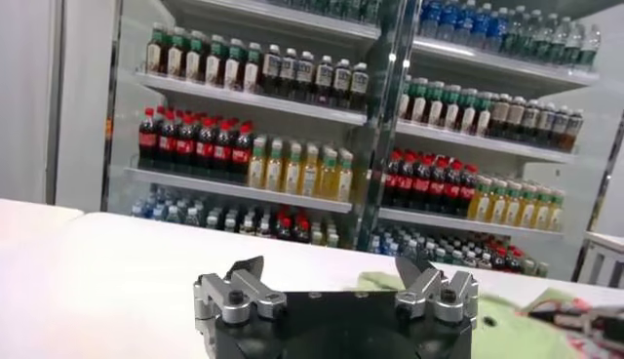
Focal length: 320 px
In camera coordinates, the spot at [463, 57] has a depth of 1.31 m.
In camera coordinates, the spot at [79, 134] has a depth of 1.77 m.
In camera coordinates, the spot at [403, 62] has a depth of 1.15 m.
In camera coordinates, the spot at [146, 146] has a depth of 1.22 m.
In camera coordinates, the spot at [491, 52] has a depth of 1.35 m.
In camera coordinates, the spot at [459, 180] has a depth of 1.36 m.
